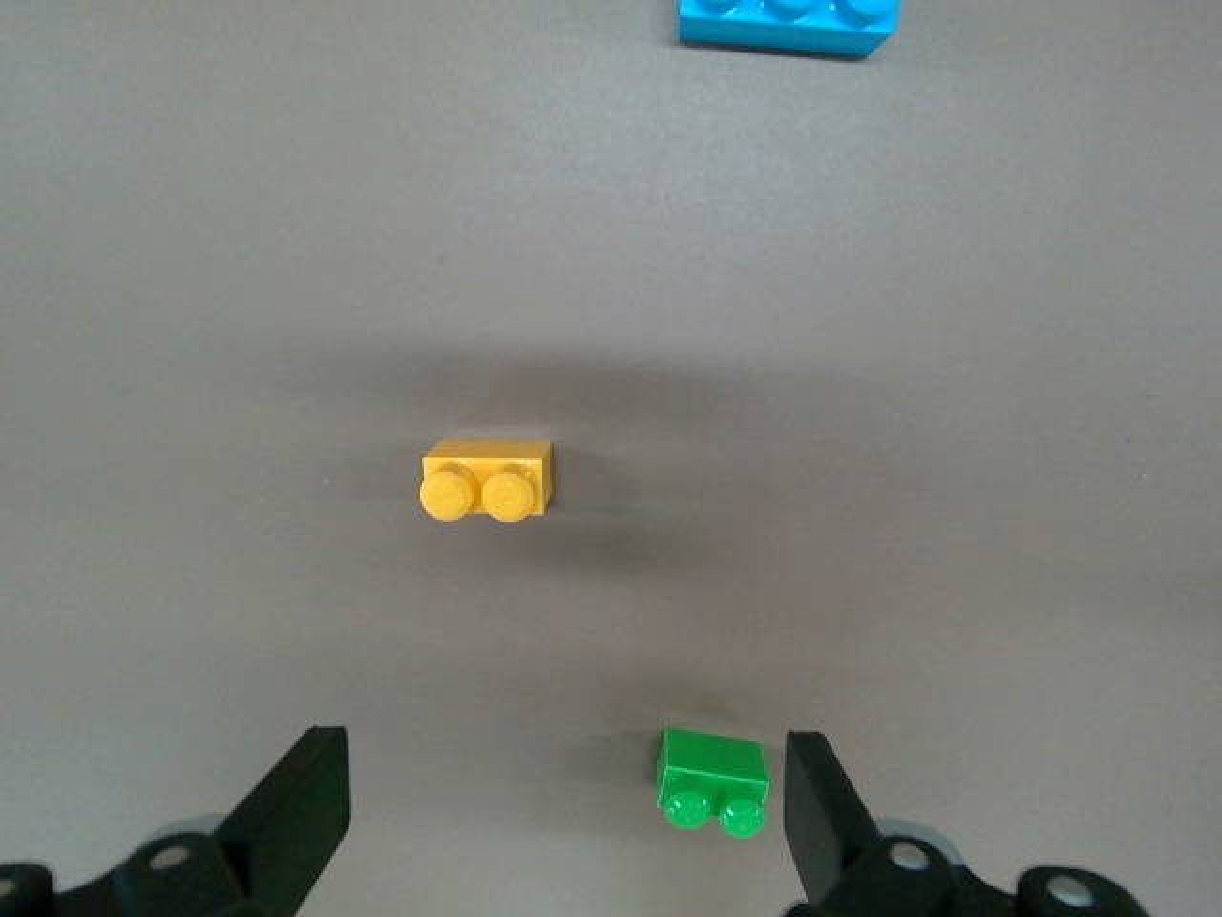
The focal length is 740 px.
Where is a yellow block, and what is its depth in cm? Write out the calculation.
Pixel: (472, 476)
Opposite edges: (422, 482), (550, 482)
Apparent size = 550 − 422 = 128 px
Physical size ≈ 6.4 cm
Depth = focal length × physical size / apparent size = 740 × 6.4 / 128 = 37.0 cm
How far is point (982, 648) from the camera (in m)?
0.448
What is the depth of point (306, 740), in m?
0.160
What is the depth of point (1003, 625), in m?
0.443
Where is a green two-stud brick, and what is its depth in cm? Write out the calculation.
Pixel: (711, 774)
Opposite edges: (657, 774), (766, 793)
Apparent size = √((766 − 657)² + (793 − 774)²) = 111 px
Physical size ≈ 6.6 cm
Depth = focal length × physical size / apparent size = 740 × 6.6 / 111 = 44.0 cm
